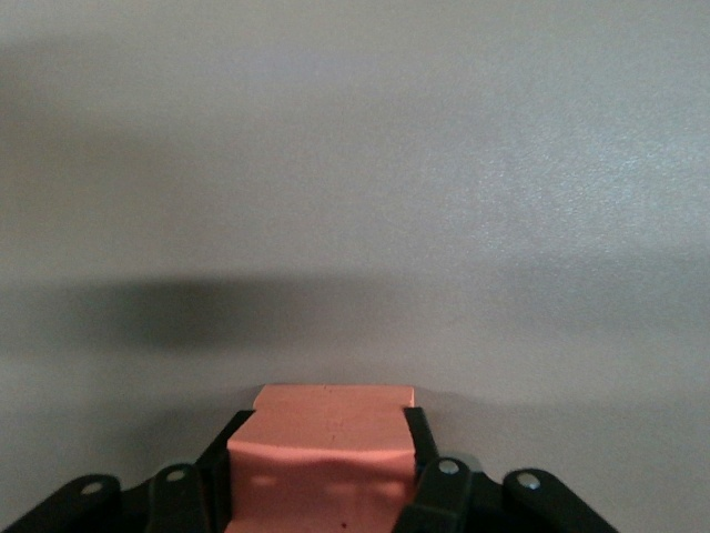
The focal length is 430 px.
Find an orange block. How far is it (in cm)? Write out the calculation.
Pixel: (322, 460)
Opposite edges: (230, 459), (413, 459)
Apparent size = 413 − 230 = 183 px
True size ≈ 5.1 cm
Distance from the camera = focal length × true size ÷ apparent size = 430 × 5.1 ÷ 183 = 12.0 cm
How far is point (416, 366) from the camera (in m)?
0.17
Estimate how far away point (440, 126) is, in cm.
16.6
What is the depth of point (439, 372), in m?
0.17
